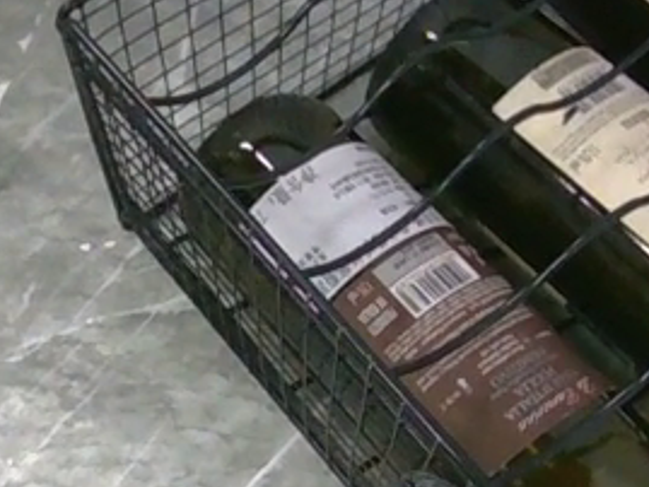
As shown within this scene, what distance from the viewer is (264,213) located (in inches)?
14.89

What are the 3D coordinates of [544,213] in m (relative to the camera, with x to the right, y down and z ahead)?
(0.075, -0.009, 0.397)

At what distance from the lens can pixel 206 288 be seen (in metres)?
0.44

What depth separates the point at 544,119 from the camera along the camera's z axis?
396 mm

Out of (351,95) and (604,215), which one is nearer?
(604,215)

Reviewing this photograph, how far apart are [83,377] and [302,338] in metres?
0.11

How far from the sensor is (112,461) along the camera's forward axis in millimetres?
410

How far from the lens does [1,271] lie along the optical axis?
1.465 feet

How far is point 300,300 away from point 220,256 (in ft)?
0.21

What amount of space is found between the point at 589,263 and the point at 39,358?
217mm

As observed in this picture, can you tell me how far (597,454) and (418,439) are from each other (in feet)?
0.23

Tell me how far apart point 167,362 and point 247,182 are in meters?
0.09

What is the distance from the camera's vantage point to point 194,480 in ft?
1.34

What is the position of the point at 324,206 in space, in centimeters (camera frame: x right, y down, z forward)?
(-0.2, -1.2, 37.4)

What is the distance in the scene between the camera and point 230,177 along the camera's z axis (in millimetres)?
389

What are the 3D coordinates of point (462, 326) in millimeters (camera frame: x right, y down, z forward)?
(43, 28, 353)

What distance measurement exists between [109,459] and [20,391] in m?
0.05

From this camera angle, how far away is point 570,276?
1.300 feet

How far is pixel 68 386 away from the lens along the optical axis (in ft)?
1.39
